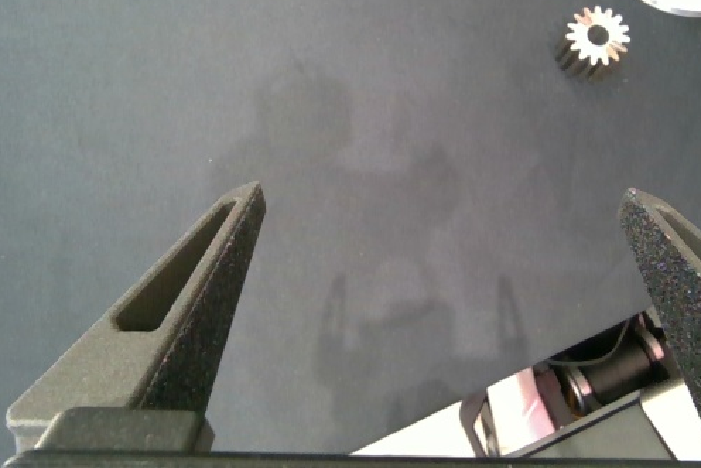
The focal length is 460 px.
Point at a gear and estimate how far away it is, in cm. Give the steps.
Pixel: (591, 48)
Endpoints: (581, 75), (608, 9)
Span in the image = sqrt((608 - 581)^2 + (75 - 9)^2) = 71 px
Physical span: about 4.6 cm
Depth = focal length * physical span / span in the image = 460 * 4.6 / 71 = 29.8 cm
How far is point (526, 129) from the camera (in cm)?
32.1
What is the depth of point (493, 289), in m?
0.305
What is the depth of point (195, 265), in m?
0.093
